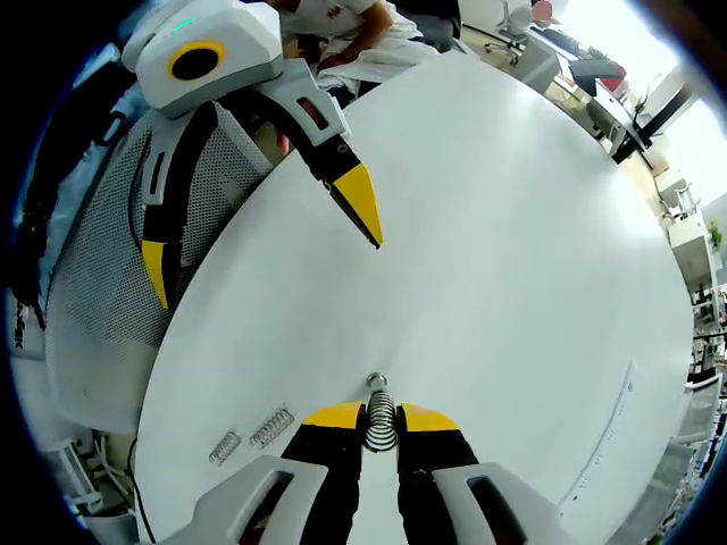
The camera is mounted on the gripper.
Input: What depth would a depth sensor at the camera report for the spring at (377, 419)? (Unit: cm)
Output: 9.6 centimetres
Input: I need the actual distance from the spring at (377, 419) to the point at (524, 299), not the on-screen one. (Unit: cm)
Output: 19.8 centimetres
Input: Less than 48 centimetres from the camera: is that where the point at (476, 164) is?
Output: Yes
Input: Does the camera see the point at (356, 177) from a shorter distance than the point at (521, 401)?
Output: Yes
